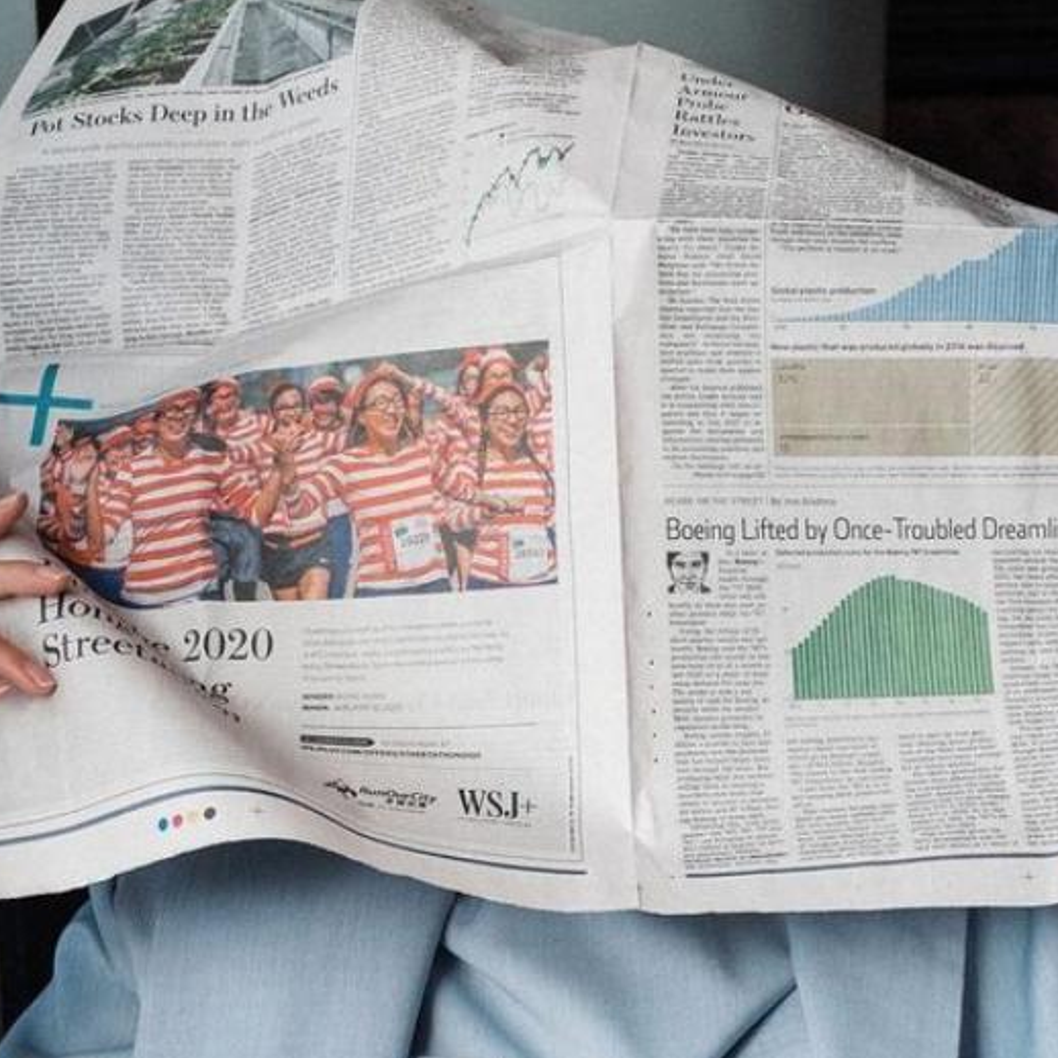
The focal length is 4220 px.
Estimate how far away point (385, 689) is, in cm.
166.0
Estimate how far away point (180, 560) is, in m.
1.664
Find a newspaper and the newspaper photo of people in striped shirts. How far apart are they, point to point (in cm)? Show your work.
Newspaper: at (599, 472), depth: about 167.2 cm
Newspaper photo of people in striped shirts: at (315, 481), depth: about 166.9 cm
Difference across the image: about 11.3 cm
Depth difference = 167.2 - 166.9 = 0.3 cm
Straight-line distance = sqrt(difference across the image^2 + depth difference^2) = sqrt(11.3^2 + 0.3^2) = 11.3 cm
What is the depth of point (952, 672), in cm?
167.9
